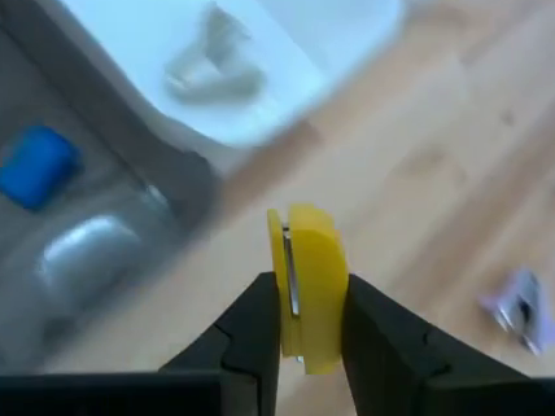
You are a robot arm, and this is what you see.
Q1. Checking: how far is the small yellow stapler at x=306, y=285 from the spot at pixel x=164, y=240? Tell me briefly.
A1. About 6 inches apart.

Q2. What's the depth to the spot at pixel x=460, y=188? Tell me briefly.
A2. 12 inches.

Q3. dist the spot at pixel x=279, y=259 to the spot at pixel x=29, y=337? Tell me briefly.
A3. Approximately 6 inches.

